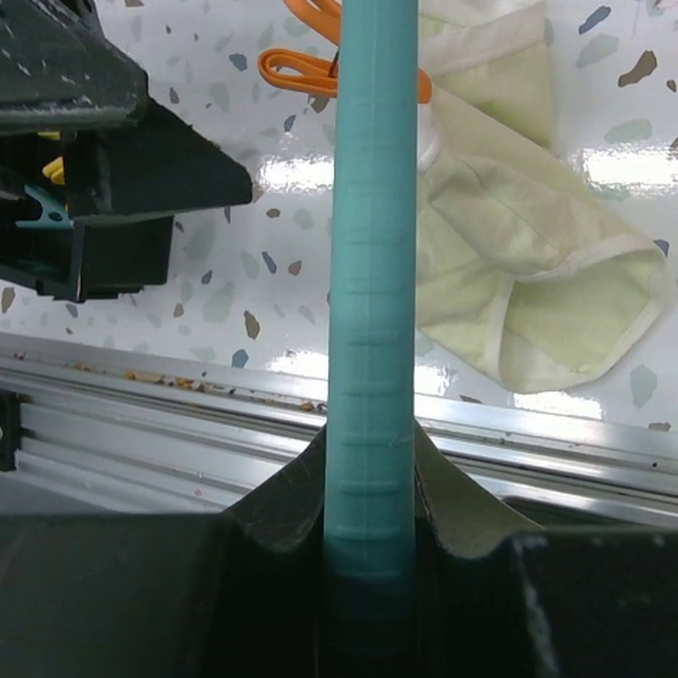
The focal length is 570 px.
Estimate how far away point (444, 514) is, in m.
0.083
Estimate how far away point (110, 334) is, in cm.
43.2
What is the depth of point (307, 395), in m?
0.365
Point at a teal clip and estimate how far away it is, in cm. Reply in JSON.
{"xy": [53, 219], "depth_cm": 42.1}
